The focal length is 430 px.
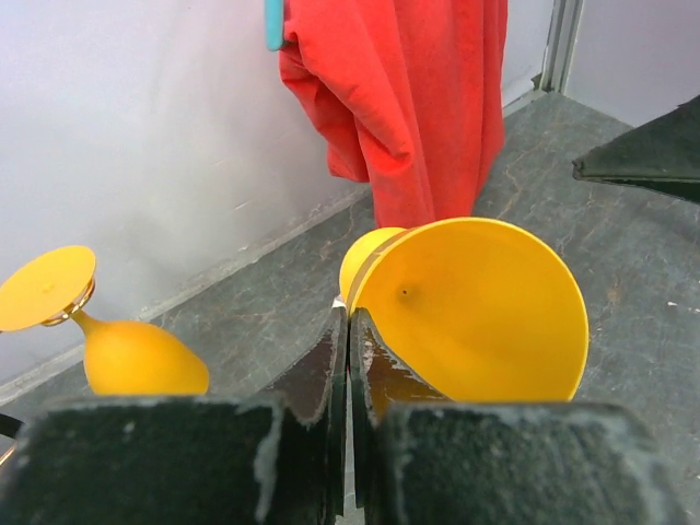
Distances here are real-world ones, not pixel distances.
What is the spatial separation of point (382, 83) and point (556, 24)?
574 mm

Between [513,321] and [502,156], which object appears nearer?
[513,321]

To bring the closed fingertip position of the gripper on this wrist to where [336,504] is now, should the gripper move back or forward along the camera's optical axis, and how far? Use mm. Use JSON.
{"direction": "back", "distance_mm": 82}

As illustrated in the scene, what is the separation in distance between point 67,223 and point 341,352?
469 mm

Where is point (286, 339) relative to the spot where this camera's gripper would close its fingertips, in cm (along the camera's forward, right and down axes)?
(37.4, -8.4, 7.6)

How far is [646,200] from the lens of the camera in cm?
55.3

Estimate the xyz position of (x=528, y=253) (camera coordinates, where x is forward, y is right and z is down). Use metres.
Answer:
(0.148, 0.060, -0.003)

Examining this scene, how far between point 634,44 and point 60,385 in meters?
0.928

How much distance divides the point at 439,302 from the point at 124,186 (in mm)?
401

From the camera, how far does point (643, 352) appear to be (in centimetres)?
43.4

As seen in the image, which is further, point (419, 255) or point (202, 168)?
point (202, 168)

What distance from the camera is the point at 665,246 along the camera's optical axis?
50.6 cm

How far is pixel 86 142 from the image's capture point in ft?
1.362

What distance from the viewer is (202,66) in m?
0.426

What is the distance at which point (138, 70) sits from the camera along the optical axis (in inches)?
15.73

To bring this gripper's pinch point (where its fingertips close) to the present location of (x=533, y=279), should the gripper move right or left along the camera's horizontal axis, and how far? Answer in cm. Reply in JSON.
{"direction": "right", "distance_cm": 6.6}

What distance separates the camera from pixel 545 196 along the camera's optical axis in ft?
1.938

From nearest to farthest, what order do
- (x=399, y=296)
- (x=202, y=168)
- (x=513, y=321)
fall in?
(x=513, y=321) < (x=399, y=296) < (x=202, y=168)

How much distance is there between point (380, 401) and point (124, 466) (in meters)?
0.048

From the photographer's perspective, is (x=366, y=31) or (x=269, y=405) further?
(x=366, y=31)

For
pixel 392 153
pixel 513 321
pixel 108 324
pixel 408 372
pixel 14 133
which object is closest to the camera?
pixel 408 372

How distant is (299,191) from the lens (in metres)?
0.585

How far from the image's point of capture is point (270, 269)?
1.961 ft

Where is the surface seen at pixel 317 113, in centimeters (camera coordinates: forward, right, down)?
(32.8, -3.0, -11.4)

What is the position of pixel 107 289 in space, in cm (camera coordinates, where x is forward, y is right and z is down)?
(52.6, -30.9, 3.4)

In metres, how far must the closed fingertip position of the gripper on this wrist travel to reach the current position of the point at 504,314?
0.067

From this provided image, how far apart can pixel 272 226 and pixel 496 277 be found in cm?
46.6
